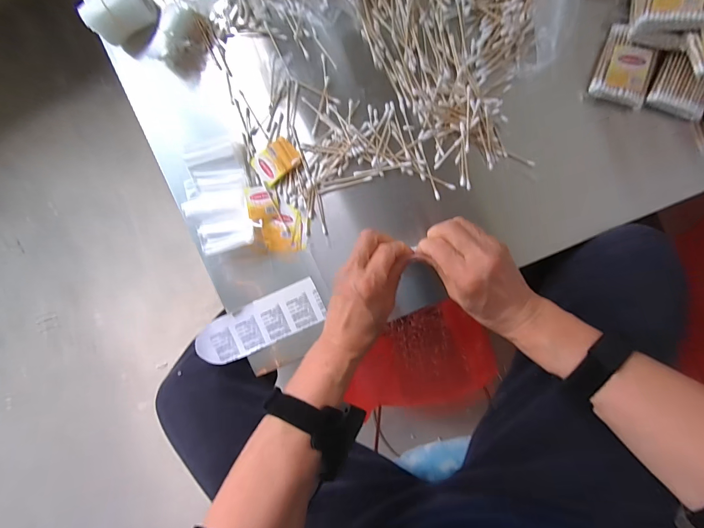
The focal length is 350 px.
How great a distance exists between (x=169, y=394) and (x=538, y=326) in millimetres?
468

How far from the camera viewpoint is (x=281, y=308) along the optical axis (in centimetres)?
46.9

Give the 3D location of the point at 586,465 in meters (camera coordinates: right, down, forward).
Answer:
(0.235, 0.202, 0.352)

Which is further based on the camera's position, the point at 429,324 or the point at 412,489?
the point at 429,324

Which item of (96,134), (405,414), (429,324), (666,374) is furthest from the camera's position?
(96,134)

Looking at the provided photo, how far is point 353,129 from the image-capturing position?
1.387 feet

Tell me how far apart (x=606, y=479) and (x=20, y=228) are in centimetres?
147.9

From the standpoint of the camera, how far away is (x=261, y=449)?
0.287 metres

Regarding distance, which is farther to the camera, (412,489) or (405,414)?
(405,414)

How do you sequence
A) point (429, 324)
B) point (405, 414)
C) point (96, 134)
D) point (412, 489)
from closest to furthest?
point (412, 489) < point (429, 324) < point (405, 414) < point (96, 134)

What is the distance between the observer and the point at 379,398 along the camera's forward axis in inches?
32.10

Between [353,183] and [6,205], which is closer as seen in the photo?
[353,183]

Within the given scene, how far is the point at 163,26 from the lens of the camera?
0.422 meters

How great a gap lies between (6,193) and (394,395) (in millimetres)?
1245

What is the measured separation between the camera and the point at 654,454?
255 mm

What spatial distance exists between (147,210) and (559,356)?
3.386 feet

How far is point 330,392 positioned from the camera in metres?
0.313

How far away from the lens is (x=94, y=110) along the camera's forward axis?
1087 mm

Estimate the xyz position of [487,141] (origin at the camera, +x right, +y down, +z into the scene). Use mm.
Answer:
(157, -142, 407)

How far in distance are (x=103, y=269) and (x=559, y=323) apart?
112.2 centimetres

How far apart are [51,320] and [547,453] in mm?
1372

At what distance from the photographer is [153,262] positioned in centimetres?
100.0

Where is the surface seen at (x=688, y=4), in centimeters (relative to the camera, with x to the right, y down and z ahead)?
(31.7, -24.5, 33.1)
